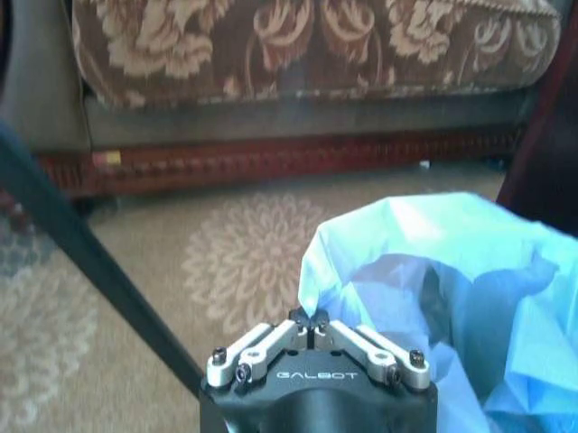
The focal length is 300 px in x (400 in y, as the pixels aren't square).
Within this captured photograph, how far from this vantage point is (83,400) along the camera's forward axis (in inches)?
18.26

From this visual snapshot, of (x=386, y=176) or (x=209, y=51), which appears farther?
(x=386, y=176)

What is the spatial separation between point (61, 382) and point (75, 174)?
34.7 cm

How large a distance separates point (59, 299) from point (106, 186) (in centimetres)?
21.1

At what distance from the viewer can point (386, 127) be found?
2.983 feet

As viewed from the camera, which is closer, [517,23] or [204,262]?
[204,262]

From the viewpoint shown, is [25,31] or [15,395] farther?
[25,31]

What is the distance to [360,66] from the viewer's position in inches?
27.57

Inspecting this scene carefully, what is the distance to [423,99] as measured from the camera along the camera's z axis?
2.955ft

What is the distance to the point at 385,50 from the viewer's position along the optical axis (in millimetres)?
709

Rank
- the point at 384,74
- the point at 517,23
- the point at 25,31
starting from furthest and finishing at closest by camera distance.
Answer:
1. the point at 517,23
2. the point at 384,74
3. the point at 25,31

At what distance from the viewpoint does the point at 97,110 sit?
2.081ft

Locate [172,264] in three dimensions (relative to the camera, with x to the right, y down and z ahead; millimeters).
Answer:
(-280, 79, 683)

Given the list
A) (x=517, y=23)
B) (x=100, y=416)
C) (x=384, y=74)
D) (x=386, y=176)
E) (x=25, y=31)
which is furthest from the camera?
(x=386, y=176)

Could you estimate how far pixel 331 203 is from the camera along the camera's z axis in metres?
0.925

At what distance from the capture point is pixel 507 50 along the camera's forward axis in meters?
0.842

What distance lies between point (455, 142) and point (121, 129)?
101.6 centimetres

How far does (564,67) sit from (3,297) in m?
1.111

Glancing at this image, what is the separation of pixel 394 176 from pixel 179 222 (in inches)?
29.62

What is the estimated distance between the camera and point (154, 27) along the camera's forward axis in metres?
0.542

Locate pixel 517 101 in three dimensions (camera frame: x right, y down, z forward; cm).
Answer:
(78.4, -31.0, 102.3)

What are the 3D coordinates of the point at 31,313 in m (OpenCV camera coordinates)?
(-0.503, 0.135, 0.561)

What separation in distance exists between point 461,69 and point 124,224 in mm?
957
